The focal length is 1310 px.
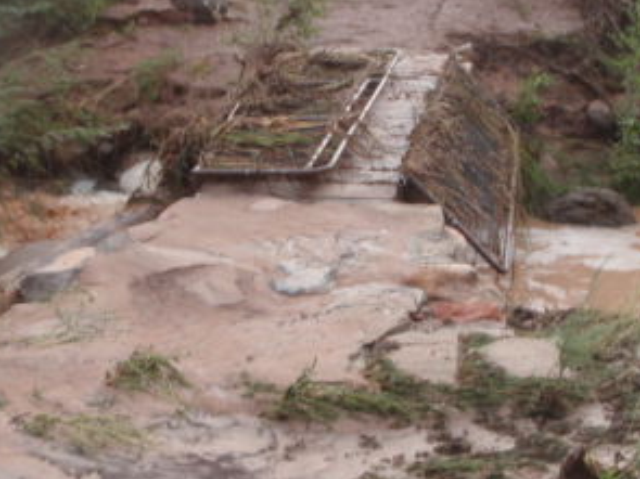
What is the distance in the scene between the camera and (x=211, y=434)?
457 centimetres

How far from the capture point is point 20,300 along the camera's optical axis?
6.18 metres

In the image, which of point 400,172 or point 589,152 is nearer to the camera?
point 400,172

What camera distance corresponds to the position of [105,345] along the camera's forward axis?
17.5 ft

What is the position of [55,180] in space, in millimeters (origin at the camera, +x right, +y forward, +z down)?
(-2029, 10044, -449)

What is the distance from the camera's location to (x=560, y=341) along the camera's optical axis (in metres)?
4.92

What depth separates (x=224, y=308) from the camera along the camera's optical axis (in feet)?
19.2

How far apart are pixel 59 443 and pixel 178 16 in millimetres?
7987

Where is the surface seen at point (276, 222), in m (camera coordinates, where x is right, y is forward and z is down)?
(-0.23, 6.99, -0.09)

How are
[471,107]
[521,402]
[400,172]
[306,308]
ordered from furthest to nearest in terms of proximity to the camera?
1. [471,107]
2. [400,172]
3. [306,308]
4. [521,402]

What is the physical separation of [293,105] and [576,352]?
424 centimetres

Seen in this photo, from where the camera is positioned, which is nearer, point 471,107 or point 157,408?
point 157,408

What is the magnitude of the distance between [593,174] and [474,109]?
4.59 ft

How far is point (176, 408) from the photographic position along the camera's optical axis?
15.5ft

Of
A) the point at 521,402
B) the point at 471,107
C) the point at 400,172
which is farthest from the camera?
the point at 471,107

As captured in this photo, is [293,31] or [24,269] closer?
[24,269]

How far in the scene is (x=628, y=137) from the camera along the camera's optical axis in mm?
9994

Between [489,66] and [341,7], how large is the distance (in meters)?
1.80

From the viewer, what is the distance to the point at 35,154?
983 cm

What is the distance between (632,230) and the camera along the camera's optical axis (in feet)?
30.8

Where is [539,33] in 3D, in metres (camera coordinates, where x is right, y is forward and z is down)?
(1.88, 11.20, -1.76)

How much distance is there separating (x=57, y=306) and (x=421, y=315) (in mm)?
1607

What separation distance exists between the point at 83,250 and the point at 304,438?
7.70 feet
